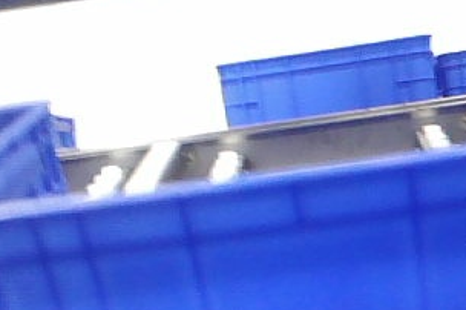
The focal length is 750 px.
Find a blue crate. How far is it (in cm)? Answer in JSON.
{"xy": [364, 75], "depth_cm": 152.1}
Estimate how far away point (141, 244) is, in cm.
47.0
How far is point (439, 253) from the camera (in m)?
0.467
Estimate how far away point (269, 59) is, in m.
1.520
